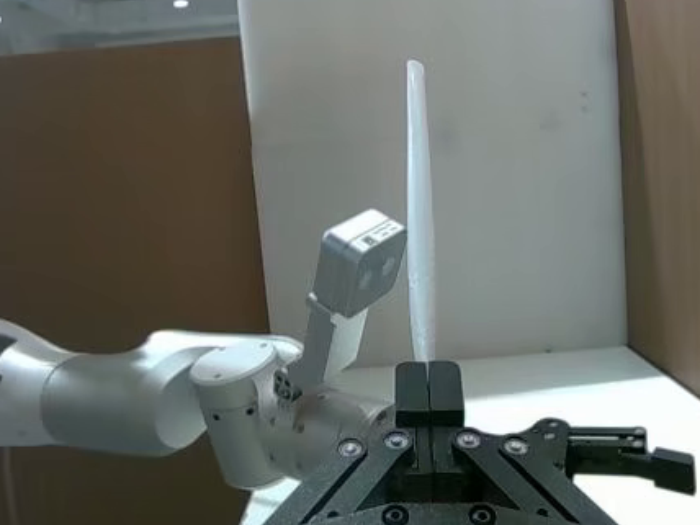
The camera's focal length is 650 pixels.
How far back from the lens is the spot at (305, 54)?
1. 867 mm
2. 1833 mm
3. 1261 mm
Answer: 1
Depth estimate for the spot at (383, 367), please.
1. 1558 mm
2. 927 mm
3. 328 mm
4. 552 mm
Answer: 2
the spot at (612, 92) further than 1900 mm from cam
1. Yes
2. No
Answer: 2
What's the length of the vector from the spot at (638, 72) to the spot at (498, 38)?
1. 121 mm
2. 191 mm
Answer: 2
For this image, is the spot at (498, 38) less than 1000 mm away from the camera?
1. Yes
2. No
Answer: 1
Give the depth of the spot at (478, 326) relative to the camera.
1. 533 mm
2. 304 mm
3. 174 mm
4. 933 mm
Answer: 4
Which lies at a shorter distance from the camera: the spot at (444, 345) or the spot at (638, 72)?
1. the spot at (444, 345)
2. the spot at (638, 72)
Answer: 2
